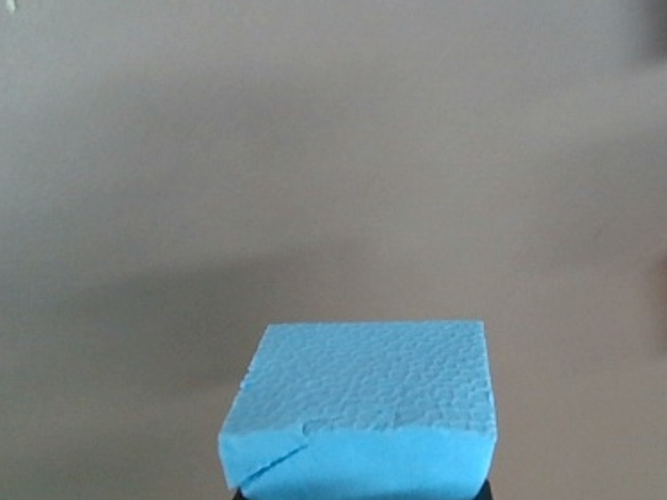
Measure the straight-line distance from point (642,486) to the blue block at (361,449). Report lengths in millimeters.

370 millimeters.

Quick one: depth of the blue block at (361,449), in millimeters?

137 millimeters.

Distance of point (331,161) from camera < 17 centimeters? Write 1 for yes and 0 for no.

0

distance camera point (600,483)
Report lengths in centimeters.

42.9 centimeters.

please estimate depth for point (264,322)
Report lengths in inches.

15.7 inches.

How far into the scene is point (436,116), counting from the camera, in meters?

0.348 meters.

